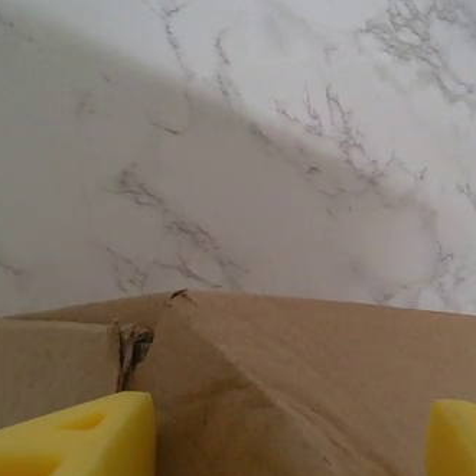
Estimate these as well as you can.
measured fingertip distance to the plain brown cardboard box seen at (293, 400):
1.0 cm
